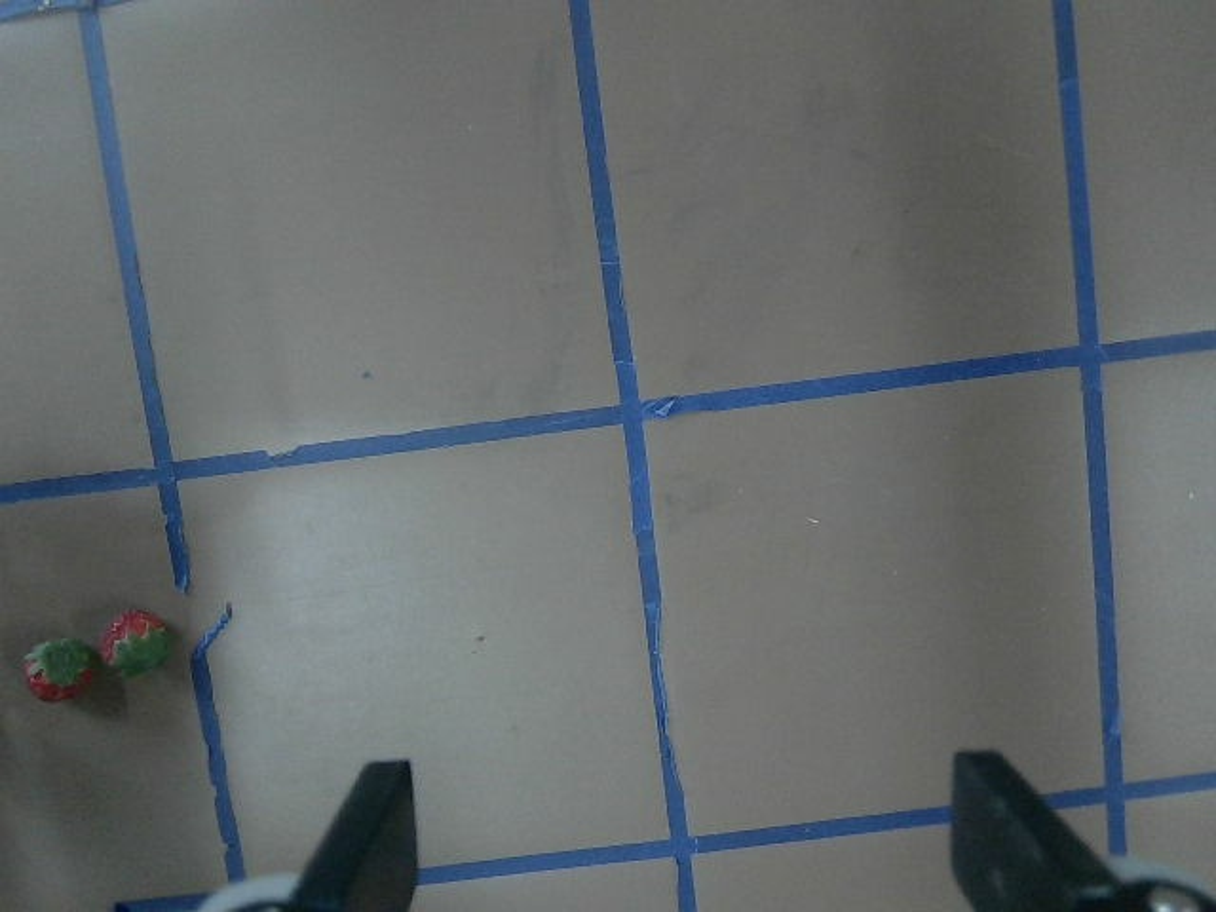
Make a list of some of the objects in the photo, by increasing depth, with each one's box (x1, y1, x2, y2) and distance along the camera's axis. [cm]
red strawberry: [101, 610, 169, 678], 43.4 cm
red strawberry: [25, 638, 97, 701], 43.9 cm

